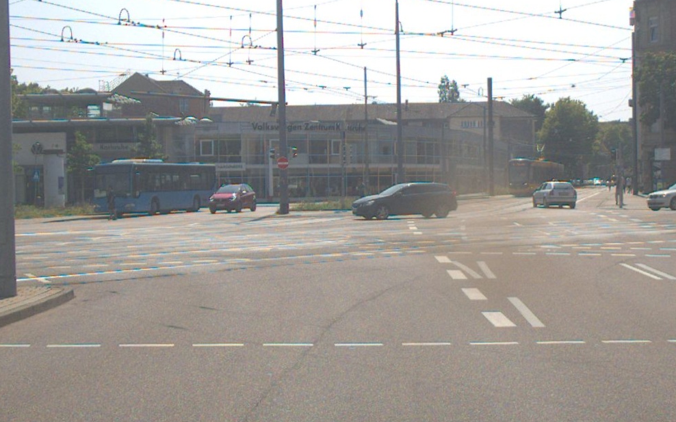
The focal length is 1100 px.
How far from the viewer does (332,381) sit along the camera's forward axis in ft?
29.0

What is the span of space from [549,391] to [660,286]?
30.2 ft

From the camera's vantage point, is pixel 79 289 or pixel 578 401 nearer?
pixel 578 401

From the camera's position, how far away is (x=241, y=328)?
12.1 m

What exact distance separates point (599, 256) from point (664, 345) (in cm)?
1183

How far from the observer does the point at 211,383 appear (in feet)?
28.9

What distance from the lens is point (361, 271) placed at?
1925cm

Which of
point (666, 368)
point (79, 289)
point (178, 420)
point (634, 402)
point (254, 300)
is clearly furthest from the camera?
point (79, 289)

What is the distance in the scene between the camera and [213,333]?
38.5 feet

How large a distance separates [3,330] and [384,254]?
39.4 feet

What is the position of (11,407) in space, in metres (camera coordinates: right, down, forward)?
(-2.26, 1.30, 7.72)

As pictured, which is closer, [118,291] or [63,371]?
[63,371]

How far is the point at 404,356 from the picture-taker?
10192 mm

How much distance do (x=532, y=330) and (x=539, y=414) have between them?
189 inches

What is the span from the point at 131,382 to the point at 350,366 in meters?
2.02

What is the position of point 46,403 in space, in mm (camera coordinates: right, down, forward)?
(-2093, 1315, 7988)

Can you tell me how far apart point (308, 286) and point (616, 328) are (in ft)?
19.5

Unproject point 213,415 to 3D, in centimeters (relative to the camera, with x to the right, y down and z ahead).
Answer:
(-85, 132, 756)

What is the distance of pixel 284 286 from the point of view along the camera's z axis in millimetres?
17041

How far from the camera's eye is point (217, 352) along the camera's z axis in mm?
10458

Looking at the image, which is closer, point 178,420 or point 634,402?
point 178,420

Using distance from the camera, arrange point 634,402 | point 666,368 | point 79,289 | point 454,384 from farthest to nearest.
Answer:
point 79,289 > point 666,368 > point 454,384 > point 634,402

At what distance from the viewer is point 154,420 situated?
291 inches
